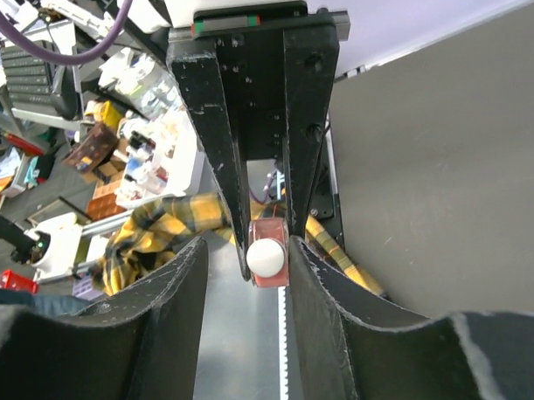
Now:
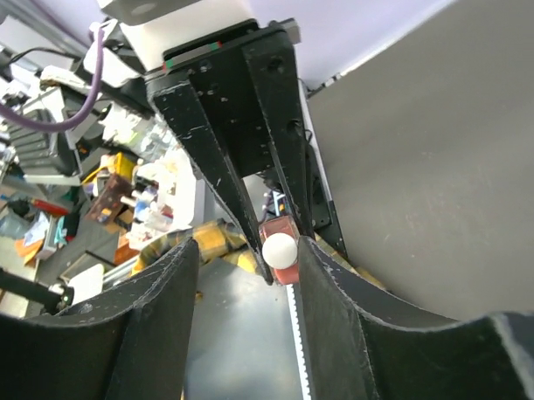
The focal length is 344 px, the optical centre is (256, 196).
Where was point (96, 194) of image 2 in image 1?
[77, 140]
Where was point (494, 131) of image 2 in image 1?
[512, 156]
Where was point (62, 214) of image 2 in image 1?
[36, 154]
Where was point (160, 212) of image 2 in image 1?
[154, 173]
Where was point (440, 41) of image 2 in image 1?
[474, 54]
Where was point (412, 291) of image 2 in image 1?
[404, 296]
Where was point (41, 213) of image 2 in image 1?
[13, 149]
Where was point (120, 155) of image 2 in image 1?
[108, 103]
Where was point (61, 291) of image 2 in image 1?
[37, 237]
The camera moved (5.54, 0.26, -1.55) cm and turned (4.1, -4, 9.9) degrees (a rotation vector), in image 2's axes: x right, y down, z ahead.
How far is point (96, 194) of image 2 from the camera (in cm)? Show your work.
Same point in image 1: (77, 140)
Lens distortion: small
Without the rotation = (77, 140) rotated by (-4.1, 4, -9.9) degrees = (103, 195)
Parallax in x = 103 - 96 = 7 px, too small to triangulate
Depth ≈ 254.1 cm
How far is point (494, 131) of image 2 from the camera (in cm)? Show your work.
Same point in image 1: (512, 156)
Lens distortion: small
Without the rotation = (512, 156) rotated by (-4.1, 4, -9.9) degrees = (539, 132)
Parallax in x = 539 - 494 = 45 px
Pixels from centre = 539 - 256 = 283 px
Depth = (focal length × move right - pixels from centre × move ahead) / parallax = (344 × 5.54 - 283 × (-1.55)) / 45 = (1905.76 - (-438.65)) / 45 = 2344.41 / 45 = 52.1 cm
